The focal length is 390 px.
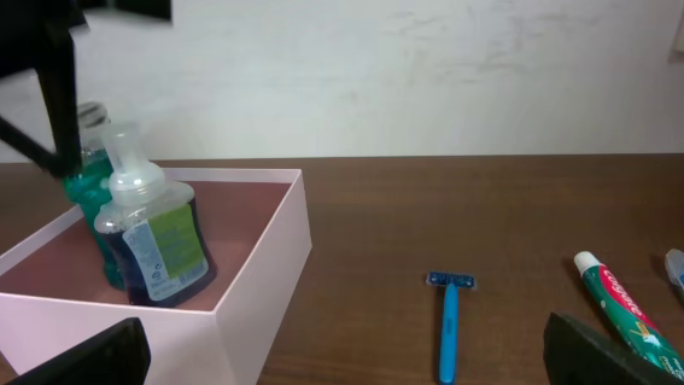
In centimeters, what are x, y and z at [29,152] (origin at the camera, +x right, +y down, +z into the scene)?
(-17.3, -2.2, 21.2)

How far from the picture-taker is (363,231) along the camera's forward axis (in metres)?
0.446

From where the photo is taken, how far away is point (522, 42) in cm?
51.9

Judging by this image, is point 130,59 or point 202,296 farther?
point 130,59

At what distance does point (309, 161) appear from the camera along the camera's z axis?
2.086ft

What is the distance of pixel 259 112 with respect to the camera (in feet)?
2.047

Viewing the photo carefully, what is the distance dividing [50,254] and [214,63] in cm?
37.2

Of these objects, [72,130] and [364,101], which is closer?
[72,130]

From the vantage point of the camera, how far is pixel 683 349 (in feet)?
0.929

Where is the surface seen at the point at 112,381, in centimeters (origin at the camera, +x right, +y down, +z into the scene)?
(-4.9, 4.1, 8.2)

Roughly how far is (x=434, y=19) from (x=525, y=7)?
11.2cm

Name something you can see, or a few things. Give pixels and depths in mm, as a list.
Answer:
- pump bottle (151, 240): 326 mm

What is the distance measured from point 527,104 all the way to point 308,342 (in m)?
0.452

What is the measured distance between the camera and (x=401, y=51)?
547 mm

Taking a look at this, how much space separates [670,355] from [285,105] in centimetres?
52.5

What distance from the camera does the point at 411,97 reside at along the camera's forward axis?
22.69 inches

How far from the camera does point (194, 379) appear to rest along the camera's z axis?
0.825 feet

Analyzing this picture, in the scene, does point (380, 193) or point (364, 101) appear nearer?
point (380, 193)
